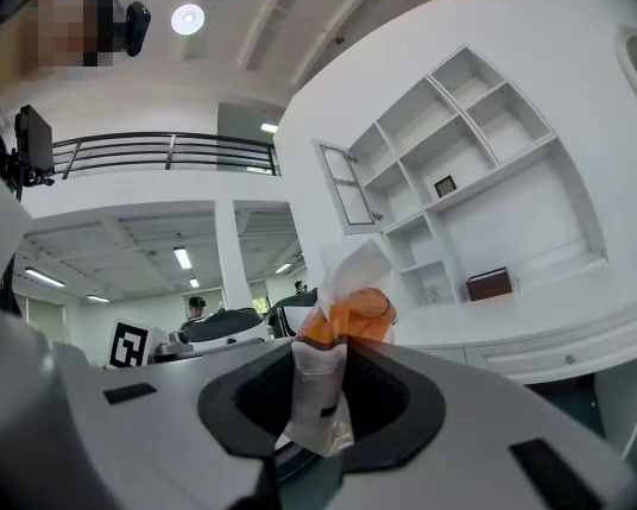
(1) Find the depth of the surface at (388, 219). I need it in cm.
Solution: around 108 cm
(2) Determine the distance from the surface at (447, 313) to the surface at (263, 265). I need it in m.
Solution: around 5.04 m
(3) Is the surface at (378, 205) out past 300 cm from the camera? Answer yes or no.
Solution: no
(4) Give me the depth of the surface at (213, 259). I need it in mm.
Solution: around 4019 mm
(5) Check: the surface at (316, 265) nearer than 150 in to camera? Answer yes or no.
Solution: yes
